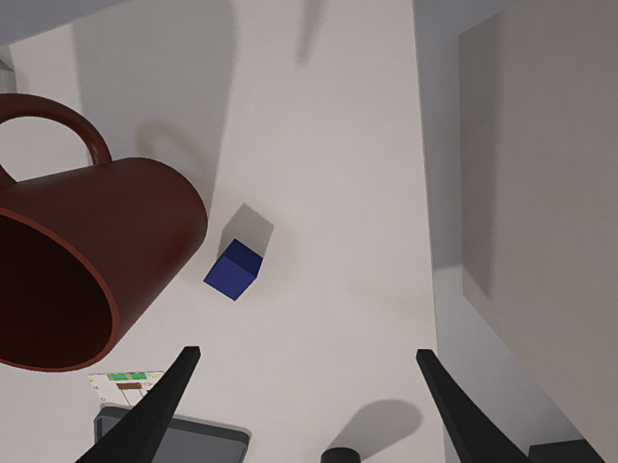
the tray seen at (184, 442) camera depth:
32.5 centimeters
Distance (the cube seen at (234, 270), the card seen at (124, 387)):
23.1 centimeters
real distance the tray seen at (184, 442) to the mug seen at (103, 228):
35.0 centimeters
